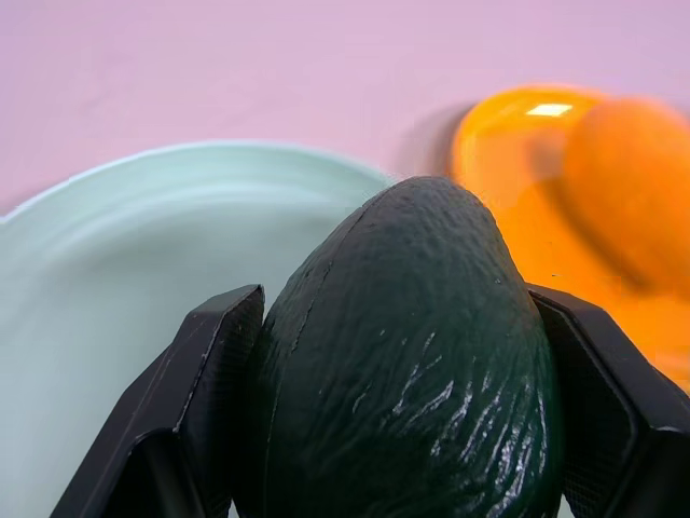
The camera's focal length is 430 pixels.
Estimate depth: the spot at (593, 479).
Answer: 6 cm
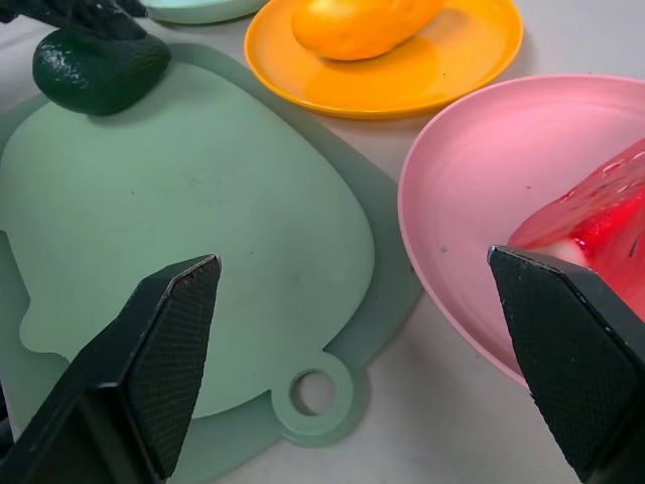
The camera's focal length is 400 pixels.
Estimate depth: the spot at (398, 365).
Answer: 17 cm
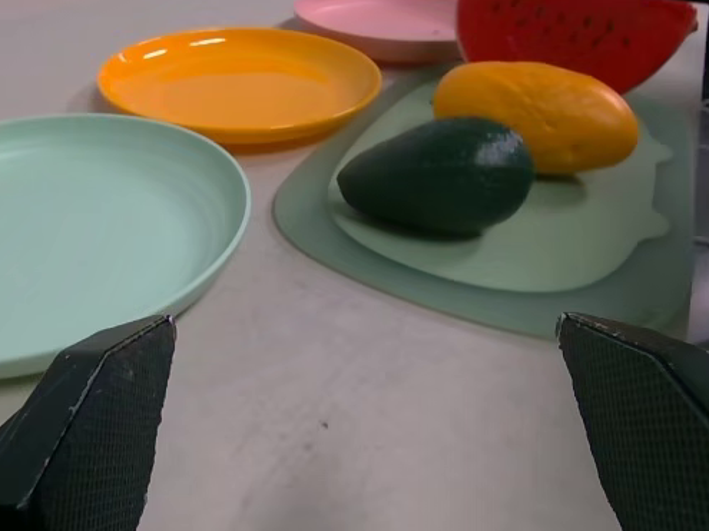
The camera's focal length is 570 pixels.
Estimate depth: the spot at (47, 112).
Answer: 35 cm
